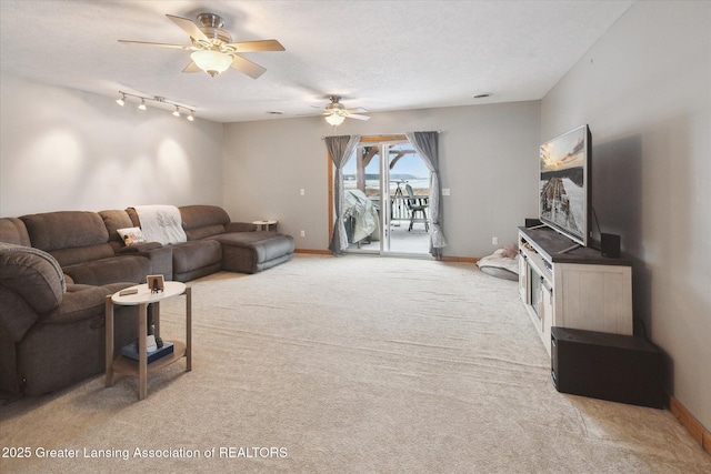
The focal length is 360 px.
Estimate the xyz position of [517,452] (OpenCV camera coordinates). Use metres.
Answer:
(0.75, 1.01, 1.67)

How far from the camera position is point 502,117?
5.66 metres

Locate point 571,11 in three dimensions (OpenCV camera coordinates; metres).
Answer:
(1.61, -1.68, 2.66)

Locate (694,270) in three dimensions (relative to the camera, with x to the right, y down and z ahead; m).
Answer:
(1.71, 0.17, 1.80)

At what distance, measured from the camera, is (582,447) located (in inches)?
66.7

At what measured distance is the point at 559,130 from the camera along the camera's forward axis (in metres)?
4.43

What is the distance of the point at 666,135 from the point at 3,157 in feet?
19.6

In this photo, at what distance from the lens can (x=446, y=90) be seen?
485cm

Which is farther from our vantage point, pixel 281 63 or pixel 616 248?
pixel 281 63

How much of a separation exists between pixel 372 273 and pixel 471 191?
7.24 ft

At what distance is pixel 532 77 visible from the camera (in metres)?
4.28

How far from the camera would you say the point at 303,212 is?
6859 mm

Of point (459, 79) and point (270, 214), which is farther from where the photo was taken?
point (270, 214)

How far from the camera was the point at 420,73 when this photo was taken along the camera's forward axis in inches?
162

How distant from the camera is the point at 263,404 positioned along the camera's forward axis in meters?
2.06

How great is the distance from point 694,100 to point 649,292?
1.15 meters

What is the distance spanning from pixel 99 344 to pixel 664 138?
12.2ft

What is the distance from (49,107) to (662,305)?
627 cm

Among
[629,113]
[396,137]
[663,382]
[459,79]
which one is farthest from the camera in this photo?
[396,137]

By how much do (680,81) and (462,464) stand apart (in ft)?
7.51

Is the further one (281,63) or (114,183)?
(114,183)

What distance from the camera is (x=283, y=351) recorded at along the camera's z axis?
274 centimetres

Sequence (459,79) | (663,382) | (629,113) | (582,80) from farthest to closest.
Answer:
(459,79) > (582,80) > (629,113) > (663,382)
